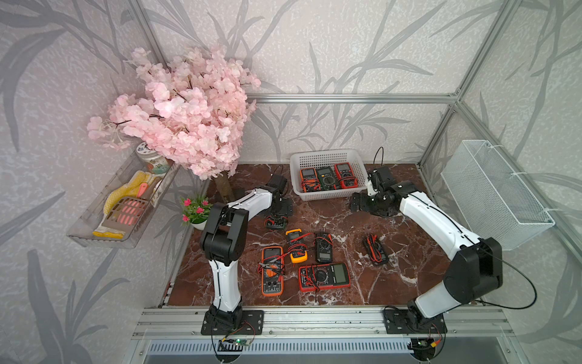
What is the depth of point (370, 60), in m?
0.872
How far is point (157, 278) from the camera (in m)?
0.851
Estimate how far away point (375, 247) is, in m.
0.887
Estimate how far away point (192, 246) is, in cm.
93.1
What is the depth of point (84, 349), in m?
0.577
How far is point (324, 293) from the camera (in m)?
0.813
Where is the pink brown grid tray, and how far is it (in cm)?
(127, 212), 61.6 cm
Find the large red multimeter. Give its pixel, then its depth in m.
(312, 278), 0.811 m
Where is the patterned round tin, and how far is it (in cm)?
(157, 163), 72.3 cm
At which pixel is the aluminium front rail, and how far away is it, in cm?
(360, 325), 75.2 cm
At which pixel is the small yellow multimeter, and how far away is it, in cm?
(299, 254), 86.0 cm
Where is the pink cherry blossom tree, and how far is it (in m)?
(195, 110), 0.538 m
